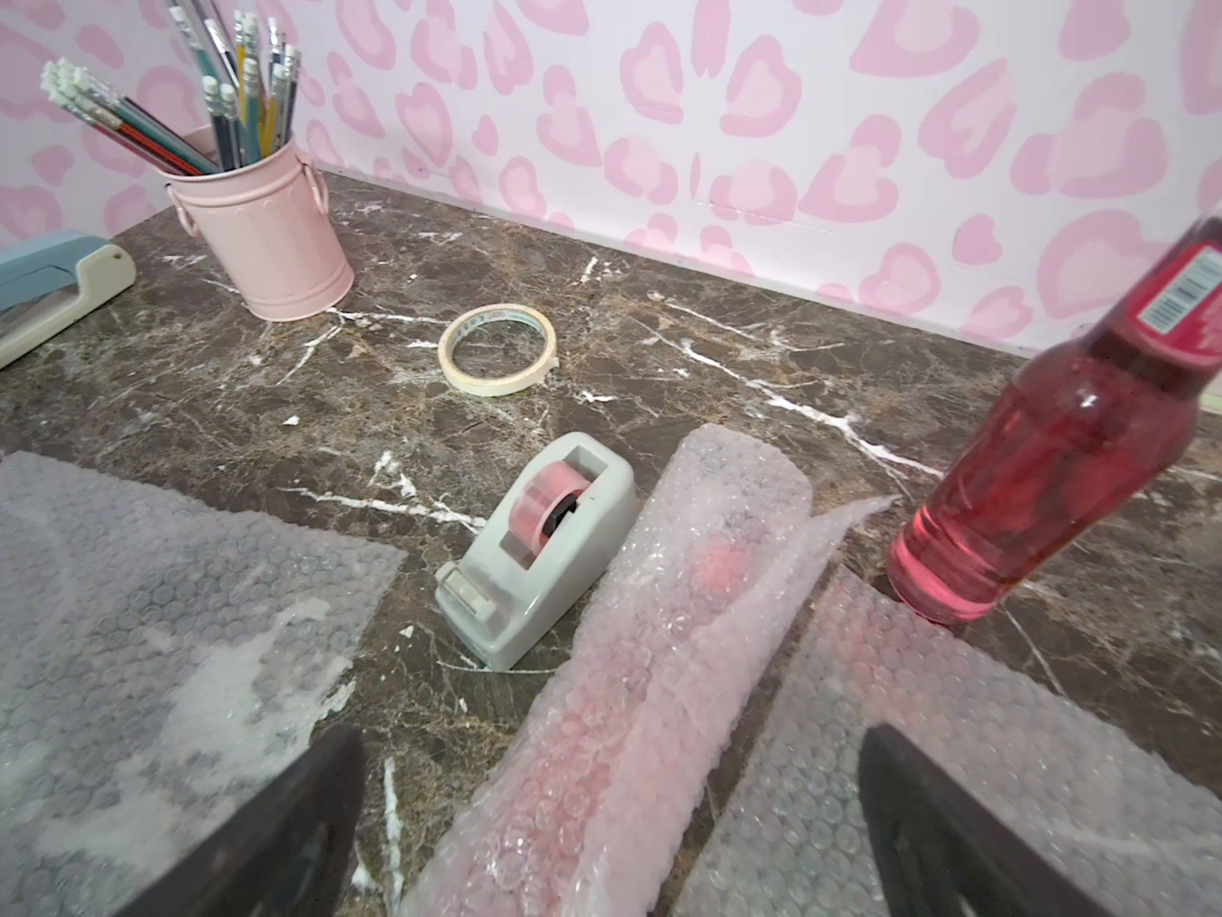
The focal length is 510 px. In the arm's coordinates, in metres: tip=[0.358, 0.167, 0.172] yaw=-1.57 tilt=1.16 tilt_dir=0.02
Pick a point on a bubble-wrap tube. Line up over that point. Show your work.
Bubble-wrap tube: pixel (563, 838)
Going straight down, the gripper lands at: (623, 825)
Error right in the image: about -0.020 m
Error up in the image: about -0.003 m
Image right, in the arm's axes = (cos(yaw), sin(yaw)) = (cos(-1.57), sin(-1.57)) = (0.001, -1.000)
Image up, in the arm's axes = (-sin(yaw), cos(yaw)) = (1.000, 0.001)
Move = error right * image right + error up * image up = -0.020 * (0.001, -1.000) + (-0.003) * (1.000, 0.001) = (-0.003, 0.020) m
New position = tip + move = (0.358, 0.167) + (-0.003, 0.020) = (0.355, 0.187) m
Distance to move = sqrt((-0.003)^2 + 0.020^2) = 0.02022 m
Lined up to begin with (within 0.02 m)? 0.02022 >= 0.02, so no
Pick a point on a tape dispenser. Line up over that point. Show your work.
Tape dispenser: pixel (553, 536)
Going straight down, the gripper lands at: (623, 825)
Error right in the image: about -0.035 m
Error up in the image: about 0.117 m
Image right, in the arm's axes = (cos(yaw), sin(yaw)) = (cos(-1.57), sin(-1.57)) = (0.001, -1.000)
Image up, in the arm's axes = (-sin(yaw), cos(yaw)) = (1.000, 0.001)
Move = error right * image right + error up * image up = -0.035 * (0.001, -1.000) + 0.117 * (1.000, 0.001) = (0.117, 0.035) m
New position = tip + move = (0.358, 0.167) + (0.117, 0.035) = (0.475, 0.202) m
Distance to move = sqrt(0.117^2 + 0.035^2) = 0.122 m
Lined up to begin with (within 0.02 m)? 0.122 >= 0.02, so no
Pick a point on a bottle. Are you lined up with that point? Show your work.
Bottle: pixel (1093, 418)
Going straight down, the gripper lands at: (623, 825)
Error right in the image: about 0.160 m
Error up in the image: about 0.100 m
Image right, in the arm's axes = (cos(yaw), sin(yaw)) = (cos(-1.57), sin(-1.57)) = (0.001, -1.000)
Image up, in the arm's axes = (-sin(yaw), cos(yaw)) = (1.000, 0.001)
Move = error right * image right + error up * image up = 0.160 * (0.001, -1.000) + 0.100 * (1.000, 0.001) = (0.100, -0.160) m
New position = tip + move = (0.358, 0.167) + (0.100, -0.160) = (0.458, 0.007) m
Distance to move = sqrt(0.100^2 + (-0.160)^2) = 0.189 m
Lined up (within 0.02 m)? 0.189 >= 0.02, so no
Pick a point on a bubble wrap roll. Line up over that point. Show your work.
Bubble wrap roll: pixel (1154, 848)
Going straight down, the gripper lands at: (623, 825)
Error right in the image: about 0.219 m
Error up in the image: about 0.001 m
Image right, in the arm's axes = (cos(yaw), sin(yaw)) = (cos(-1.57), sin(-1.57)) = (0.001, -1.000)
Image up, in the arm's axes = (-sin(yaw), cos(yaw)) = (1.000, 0.001)
Move = error right * image right + error up * image up = 0.219 * (0.001, -1.000) + 0.001 * (1.000, 0.001) = (0.001, -0.219) m
New position = tip + move = (0.358, 0.167) + (0.001, -0.219) = (0.359, -0.052) m
Distance to move = sqrt(0.001^2 + (-0.219)^2) = 0.219 m
Lined up to begin with (within 0.02 m)? 0.219 >= 0.02, so no
